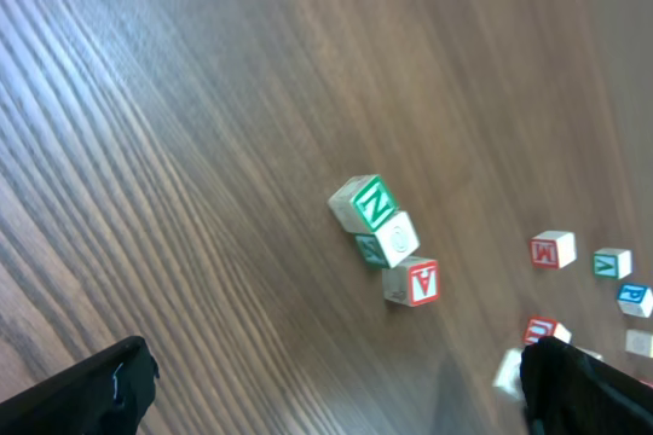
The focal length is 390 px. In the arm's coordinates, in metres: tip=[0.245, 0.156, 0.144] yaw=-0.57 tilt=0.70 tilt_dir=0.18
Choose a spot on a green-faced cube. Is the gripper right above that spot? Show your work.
Green-faced cube: pixel (387, 245)
Spot straight below the gripper: (199, 273)
Error right in the picture ≈ 0.116 m
Error up in the picture ≈ 0.015 m
Picture right, in the arm's axes = (cos(yaw), sin(yaw)) = (cos(-0.57), sin(-0.57)) = (0.842, -0.540)
Picture up, in the arm's axes = (-sin(yaw), cos(yaw)) = (0.540, 0.842)
Move = error right * picture right + error up * picture up = 0.116 * (0.842, -0.540) + 0.015 * (0.540, 0.842) = (0.106, -0.050) m
New position = tip + move = (0.245, 0.156) + (0.106, -0.050) = (0.351, 0.106) m
Length of the move = sqrt(0.106^2 + (-0.050)^2) = 0.117 m
Lined up (within 0.02 m)? 0.117 >= 0.02, so no
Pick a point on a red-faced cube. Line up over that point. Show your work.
Red-faced cube: pixel (543, 326)
Spot straight below the gripper: (199, 273)
Error right in the picture ≈ 0.335 m
Error up in the picture ≈ -0.074 m
Picture right, in the arm's axes = (cos(yaw), sin(yaw)) = (cos(-0.57), sin(-0.57)) = (0.842, -0.540)
Picture up, in the arm's axes = (-sin(yaw), cos(yaw)) = (0.540, 0.842)
Move = error right * picture right + error up * picture up = 0.335 * (0.842, -0.540) + (-0.074) * (0.540, 0.842) = (0.242, -0.243) m
New position = tip + move = (0.245, 0.156) + (0.242, -0.243) = (0.487, -0.087) m
Length of the move = sqrt(0.242^2 + (-0.243)^2) = 0.343 m
Lined up before moving (within 0.02 m)? 0.343 >= 0.02, so no
